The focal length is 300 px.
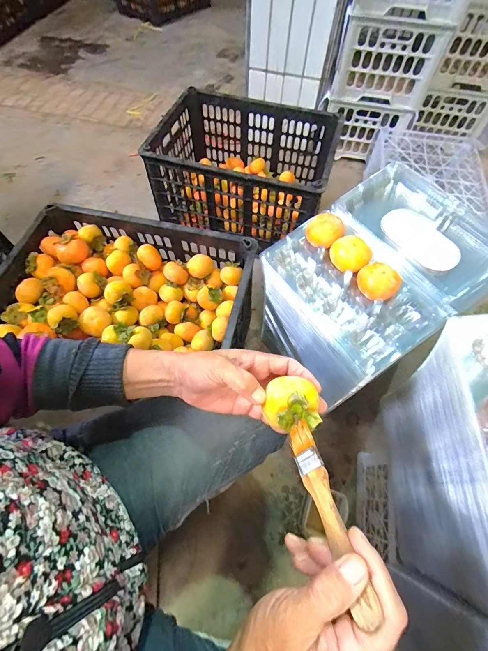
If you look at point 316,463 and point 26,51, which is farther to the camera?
point 26,51

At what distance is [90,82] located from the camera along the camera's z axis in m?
1.381

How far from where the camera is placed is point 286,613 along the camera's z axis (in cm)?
19.5

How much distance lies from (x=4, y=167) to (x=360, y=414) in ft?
4.942

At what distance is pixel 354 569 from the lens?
196mm

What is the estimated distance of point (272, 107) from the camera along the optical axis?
0.909 meters

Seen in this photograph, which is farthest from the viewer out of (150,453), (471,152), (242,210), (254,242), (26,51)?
(26,51)

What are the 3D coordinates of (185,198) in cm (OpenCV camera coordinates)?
(-18.0, -38.6, 92.8)

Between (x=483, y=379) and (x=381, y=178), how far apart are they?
1.244 feet

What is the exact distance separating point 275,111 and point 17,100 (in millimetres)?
1228

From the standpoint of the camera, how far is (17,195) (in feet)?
3.693

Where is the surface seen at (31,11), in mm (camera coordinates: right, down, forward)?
(-1229, -1819, 1766)

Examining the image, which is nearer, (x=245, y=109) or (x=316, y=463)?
(x=316, y=463)

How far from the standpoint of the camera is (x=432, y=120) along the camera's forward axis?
114.9 centimetres

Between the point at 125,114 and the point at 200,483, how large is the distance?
151.9 cm

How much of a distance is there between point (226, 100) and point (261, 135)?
14.3 cm

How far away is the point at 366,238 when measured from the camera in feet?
1.658

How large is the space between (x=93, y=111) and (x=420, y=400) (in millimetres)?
1643

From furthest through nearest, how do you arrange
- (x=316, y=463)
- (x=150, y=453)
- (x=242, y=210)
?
(x=242, y=210)
(x=150, y=453)
(x=316, y=463)

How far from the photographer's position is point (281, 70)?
1019mm

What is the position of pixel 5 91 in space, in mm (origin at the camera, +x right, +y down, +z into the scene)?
(-1080, -1057, 1378)

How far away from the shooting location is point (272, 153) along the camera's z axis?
3.300 ft
